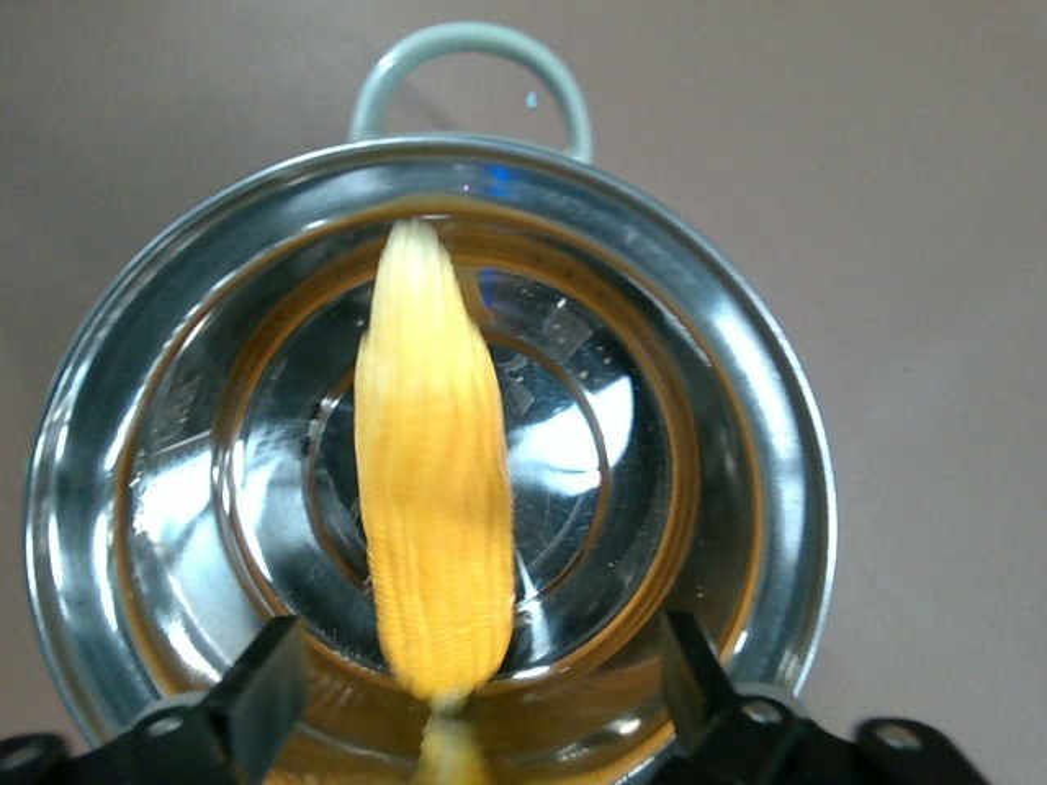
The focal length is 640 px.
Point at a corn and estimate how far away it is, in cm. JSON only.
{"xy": [435, 491], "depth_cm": 20.1}
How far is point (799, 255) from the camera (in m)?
0.322
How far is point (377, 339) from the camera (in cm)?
19.2
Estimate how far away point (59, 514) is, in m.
0.180
